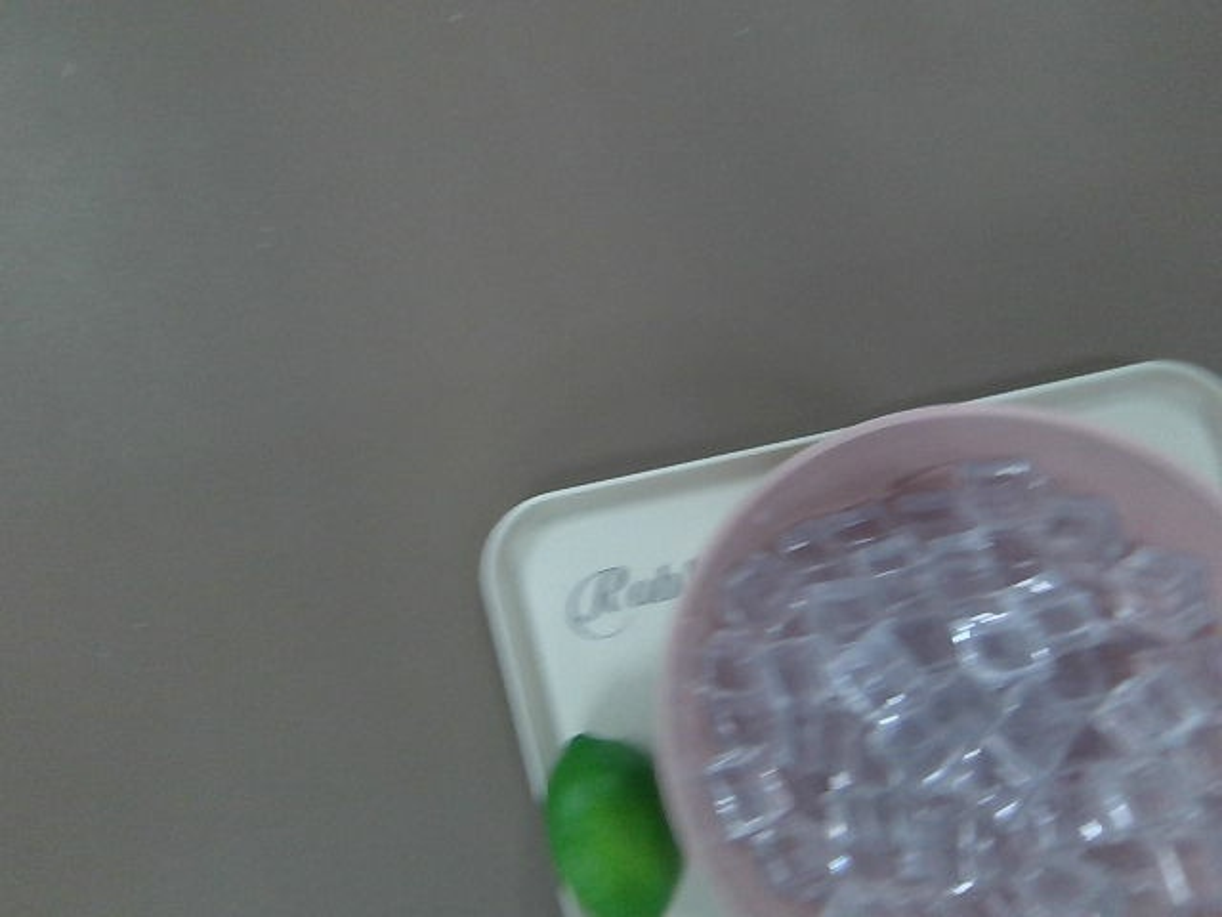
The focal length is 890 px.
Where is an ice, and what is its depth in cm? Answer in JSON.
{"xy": [749, 791], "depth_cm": 28.7}
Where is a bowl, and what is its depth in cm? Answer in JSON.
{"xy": [1169, 507], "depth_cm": 29.6}
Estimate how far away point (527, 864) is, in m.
0.344
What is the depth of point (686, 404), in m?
0.356
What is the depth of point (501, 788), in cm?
34.6
